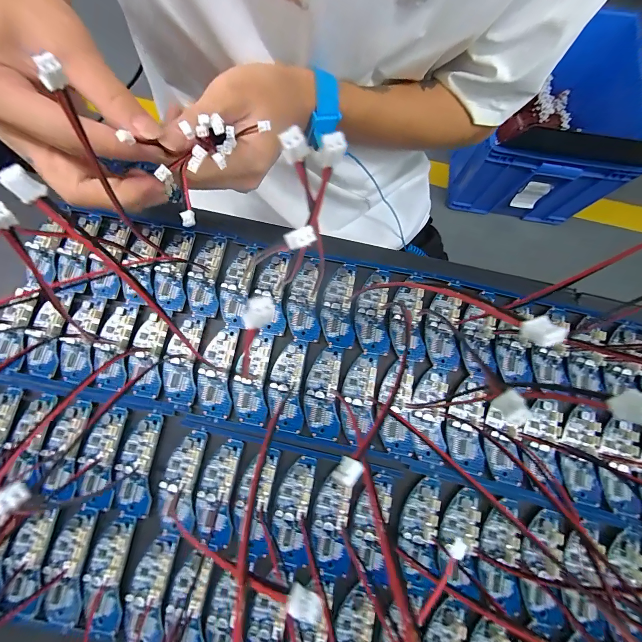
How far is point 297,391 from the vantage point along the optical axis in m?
0.223

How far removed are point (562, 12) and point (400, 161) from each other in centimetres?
19.9

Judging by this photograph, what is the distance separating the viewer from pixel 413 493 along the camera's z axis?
212mm

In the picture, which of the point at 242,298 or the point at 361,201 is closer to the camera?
the point at 242,298

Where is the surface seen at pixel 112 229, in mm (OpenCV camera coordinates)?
(-165, -72, 244)

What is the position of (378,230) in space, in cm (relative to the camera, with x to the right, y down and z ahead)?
(7.6, -12.1, 41.8)

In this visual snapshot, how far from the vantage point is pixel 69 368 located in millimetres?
225

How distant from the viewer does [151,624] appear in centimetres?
19.4

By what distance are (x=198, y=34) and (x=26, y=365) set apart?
0.867 ft

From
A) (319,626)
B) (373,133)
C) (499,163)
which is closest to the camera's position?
(319,626)

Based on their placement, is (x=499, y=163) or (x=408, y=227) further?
(x=499, y=163)

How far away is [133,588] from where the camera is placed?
197 mm

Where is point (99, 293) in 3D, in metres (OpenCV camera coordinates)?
(-0.171, -0.022, 0.237)

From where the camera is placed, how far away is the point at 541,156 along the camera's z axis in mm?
814

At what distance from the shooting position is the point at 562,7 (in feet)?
0.701

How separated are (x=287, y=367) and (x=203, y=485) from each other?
0.315ft

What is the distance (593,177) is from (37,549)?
1.278 metres

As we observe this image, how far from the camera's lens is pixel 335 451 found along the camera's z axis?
21.8cm

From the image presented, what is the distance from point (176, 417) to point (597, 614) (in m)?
0.291

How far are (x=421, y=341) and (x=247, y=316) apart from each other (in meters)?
0.131

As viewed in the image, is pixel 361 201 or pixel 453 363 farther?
pixel 361 201

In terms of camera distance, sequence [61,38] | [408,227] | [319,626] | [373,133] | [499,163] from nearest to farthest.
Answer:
[61,38] → [319,626] → [373,133] → [408,227] → [499,163]

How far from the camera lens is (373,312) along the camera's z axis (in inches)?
9.09
